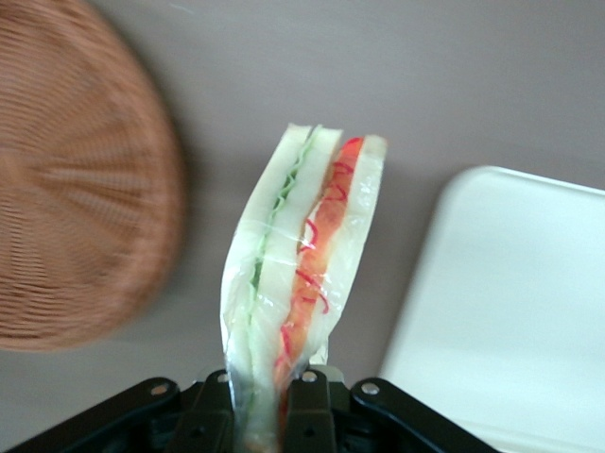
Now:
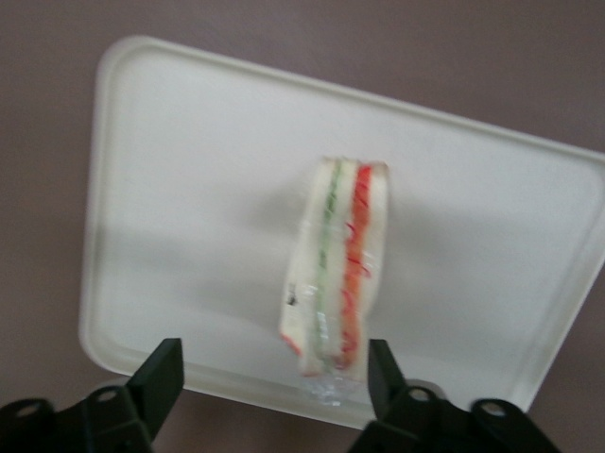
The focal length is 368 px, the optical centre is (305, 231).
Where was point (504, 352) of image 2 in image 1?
out of view
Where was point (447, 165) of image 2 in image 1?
out of view
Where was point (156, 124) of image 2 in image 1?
[474, 229]
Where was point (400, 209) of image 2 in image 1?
out of view
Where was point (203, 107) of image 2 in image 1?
[519, 215]
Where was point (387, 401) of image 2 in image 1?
on the gripper
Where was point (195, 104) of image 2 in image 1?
[512, 213]
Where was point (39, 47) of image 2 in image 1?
hidden
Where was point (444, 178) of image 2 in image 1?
out of view
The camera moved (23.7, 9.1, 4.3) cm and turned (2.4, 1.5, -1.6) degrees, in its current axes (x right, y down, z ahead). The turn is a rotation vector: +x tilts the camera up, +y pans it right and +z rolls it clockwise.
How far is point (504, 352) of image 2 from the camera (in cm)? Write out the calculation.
In image 1: out of view, so can't triangulate
Depth by eye ~ 30.2 cm
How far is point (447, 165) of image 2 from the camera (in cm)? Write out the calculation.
In image 1: out of view, so can't triangulate
Depth by eye ~ 26.1 cm
